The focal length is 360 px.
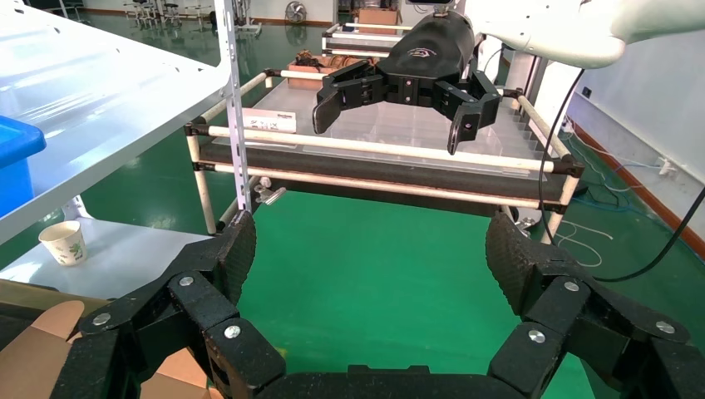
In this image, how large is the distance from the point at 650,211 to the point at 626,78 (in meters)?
0.941

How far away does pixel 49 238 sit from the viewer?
2.507 ft

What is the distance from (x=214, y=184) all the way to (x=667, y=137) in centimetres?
264.9

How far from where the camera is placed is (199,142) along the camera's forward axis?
3.482ft

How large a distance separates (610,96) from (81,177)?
3.131 meters

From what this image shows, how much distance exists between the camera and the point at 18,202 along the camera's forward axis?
0.343 meters

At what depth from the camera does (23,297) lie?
0.494 meters

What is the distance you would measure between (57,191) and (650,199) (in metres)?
2.695

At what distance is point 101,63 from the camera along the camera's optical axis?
0.588m

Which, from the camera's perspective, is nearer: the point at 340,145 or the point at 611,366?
the point at 611,366

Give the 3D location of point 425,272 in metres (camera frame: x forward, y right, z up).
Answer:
(0.643, 0.128, -0.121)

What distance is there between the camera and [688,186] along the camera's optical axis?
187.9 cm

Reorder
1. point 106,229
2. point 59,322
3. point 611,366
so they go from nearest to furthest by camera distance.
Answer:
1. point 611,366
2. point 59,322
3. point 106,229

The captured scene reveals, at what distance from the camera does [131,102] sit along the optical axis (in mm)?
528

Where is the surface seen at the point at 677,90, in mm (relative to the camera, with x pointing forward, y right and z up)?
(2002, 1806, 635)

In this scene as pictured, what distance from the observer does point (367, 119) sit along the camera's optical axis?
1299mm

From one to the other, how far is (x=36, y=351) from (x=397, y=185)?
2.551ft

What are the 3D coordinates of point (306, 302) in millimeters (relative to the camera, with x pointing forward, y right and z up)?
(572, -74, -157)

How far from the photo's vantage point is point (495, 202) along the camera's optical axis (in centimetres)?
95.1

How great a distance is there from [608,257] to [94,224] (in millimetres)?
2130

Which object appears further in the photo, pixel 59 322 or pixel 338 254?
pixel 338 254

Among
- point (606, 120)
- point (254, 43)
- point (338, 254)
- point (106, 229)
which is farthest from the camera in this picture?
point (254, 43)
